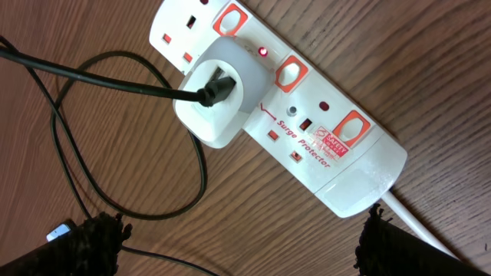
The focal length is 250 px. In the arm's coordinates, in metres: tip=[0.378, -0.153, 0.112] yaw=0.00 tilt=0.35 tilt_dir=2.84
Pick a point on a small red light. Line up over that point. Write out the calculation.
Small red light: at (263, 50)
Where the gripper would land: (287, 146)
Error right in the picture ≈ -0.019 m
Error up in the picture ≈ 0.065 m
Picture right, in the arm's axes = (cos(yaw), sin(yaw)) = (cos(0.00), sin(0.00)) = (1.000, 0.000)
Picture up, in the arm's axes = (-sin(yaw), cos(yaw)) = (0.000, 1.000)
Move = error right × picture right + error up × picture up = -0.019 × (1.000, 0.000) + 0.065 × (0.000, 1.000) = (-0.019, 0.065) m
Goal = tip + move = (0.378, -0.153) + (-0.019, 0.065) = (0.359, -0.088) m
Distance to move = √((-0.019)² + 0.065²) = 0.068 m
Lined up to begin with (within 0.02 m)? 0.068 ≥ 0.02, so no
